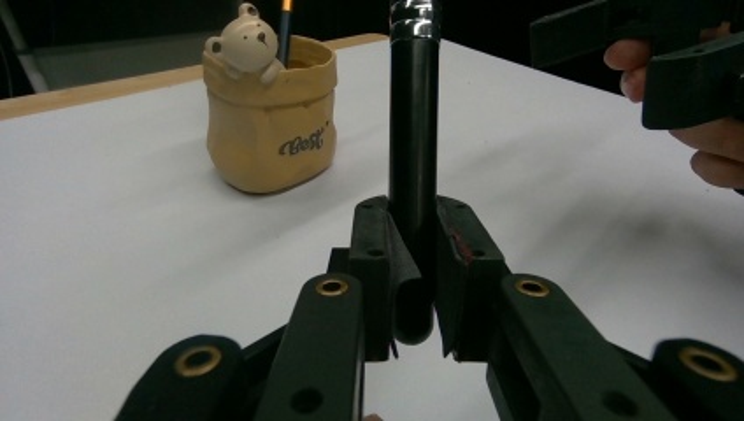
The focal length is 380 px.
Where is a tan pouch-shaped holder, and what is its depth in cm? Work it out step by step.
Pixel: (272, 128)
Opposite edges: (209, 118), (332, 111)
Size in pixels = √((332 − 209)² + (118 − 111)²) = 123 px
Physical size ≈ 7.3 cm
Depth = focal length × physical size / size in pixels = 380 × 7.3 / 123 = 22.6 cm
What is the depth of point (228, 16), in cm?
158.4
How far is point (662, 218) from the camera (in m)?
0.26
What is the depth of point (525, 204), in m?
0.26
